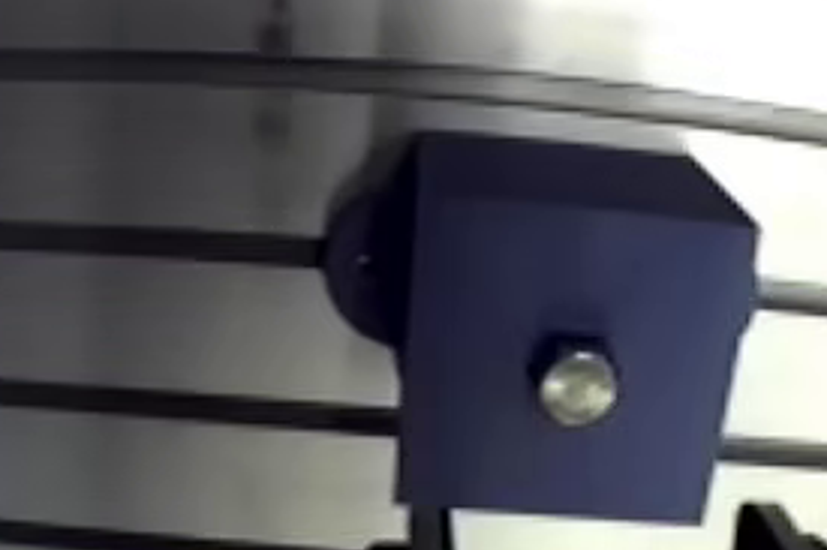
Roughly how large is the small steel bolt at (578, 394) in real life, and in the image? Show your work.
Physical size ≈ 1.7 cm
Edge pixels: (578, 347), (578, 425)
Apparent size = 425 − 347 = 78 px
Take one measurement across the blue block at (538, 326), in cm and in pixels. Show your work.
Physical size ≈ 7.4 cm
Edge pixels: (406, 318), (739, 339)
Apparent size = √((739 − 406)² + (339 − 318)²) = 334 px
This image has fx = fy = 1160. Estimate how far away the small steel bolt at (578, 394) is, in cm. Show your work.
Depth = focal length × physical size ÷ apparent size = 1160 × 1.7 ÷ 78 = 25.3 cm
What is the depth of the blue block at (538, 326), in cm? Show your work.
Depth = focal length × physical size ÷ apparent size = 1160 × 7.4 ÷ 334 = 25.7 cm
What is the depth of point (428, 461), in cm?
26.3
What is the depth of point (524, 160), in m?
0.27
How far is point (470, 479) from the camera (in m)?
0.27
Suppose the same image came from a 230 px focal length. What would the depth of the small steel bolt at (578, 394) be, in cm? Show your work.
Depth = focal length × physical size ÷ apparent size = 230 × 1.7 ÷ 78 = 5.0 cm
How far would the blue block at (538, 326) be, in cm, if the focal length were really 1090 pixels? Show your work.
Depth = focal length × physical size ÷ apparent size = 1090 × 7.4 ÷ 334 = 24.1 cm
